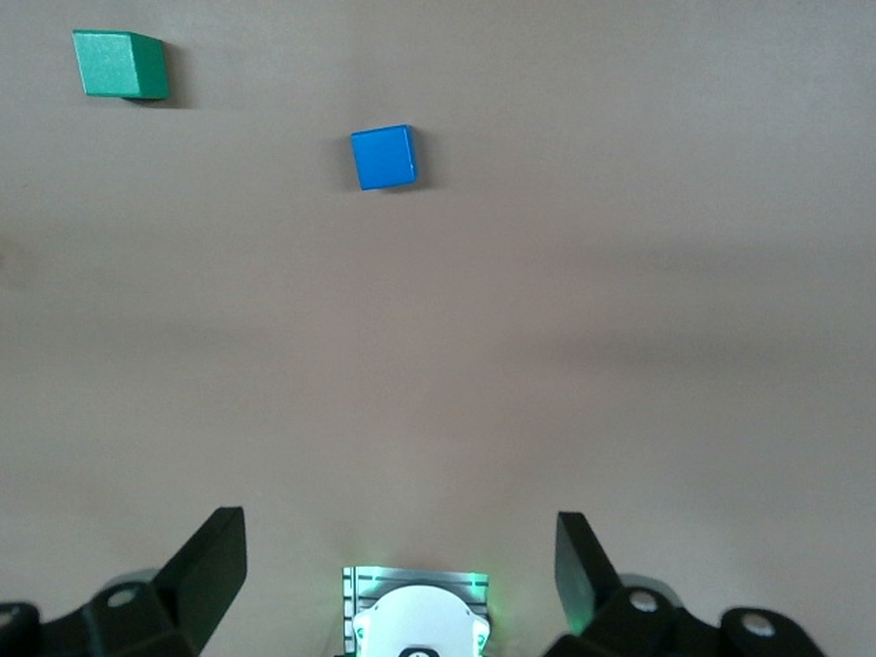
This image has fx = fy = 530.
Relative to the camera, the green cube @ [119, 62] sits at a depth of 43.9 cm.
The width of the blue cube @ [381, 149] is 5.2 cm.
